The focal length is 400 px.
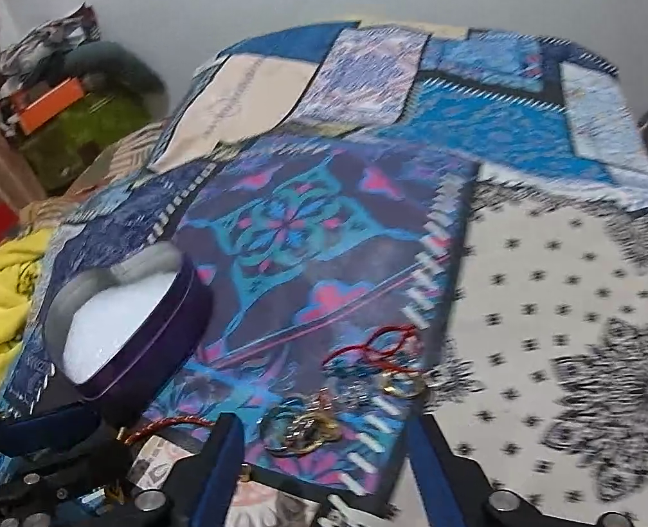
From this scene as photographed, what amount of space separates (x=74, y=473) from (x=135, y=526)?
84mm

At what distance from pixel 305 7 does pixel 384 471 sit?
1.51 m

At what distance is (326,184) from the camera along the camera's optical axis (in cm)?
25.8

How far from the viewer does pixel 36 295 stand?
38.1cm

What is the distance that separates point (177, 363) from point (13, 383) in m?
0.16

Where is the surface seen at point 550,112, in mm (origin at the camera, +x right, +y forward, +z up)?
(314, 467, 225)

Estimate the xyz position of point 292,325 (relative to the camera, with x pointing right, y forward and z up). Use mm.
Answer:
(-16, 199, -31)

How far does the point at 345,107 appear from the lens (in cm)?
54.2

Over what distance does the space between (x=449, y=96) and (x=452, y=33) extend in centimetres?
22.2

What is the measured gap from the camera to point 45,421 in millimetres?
146

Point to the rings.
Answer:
[303, 429]

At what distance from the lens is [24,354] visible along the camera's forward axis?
0.23 m

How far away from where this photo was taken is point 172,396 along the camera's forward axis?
179 millimetres

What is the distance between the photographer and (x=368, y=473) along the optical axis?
13.5cm

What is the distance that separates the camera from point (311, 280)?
213mm

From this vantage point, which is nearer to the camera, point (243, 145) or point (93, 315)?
point (93, 315)

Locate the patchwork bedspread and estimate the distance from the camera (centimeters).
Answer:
(624, 320), 15.8 centimeters

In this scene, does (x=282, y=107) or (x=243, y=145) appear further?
(x=282, y=107)

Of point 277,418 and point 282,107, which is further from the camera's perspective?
point 282,107
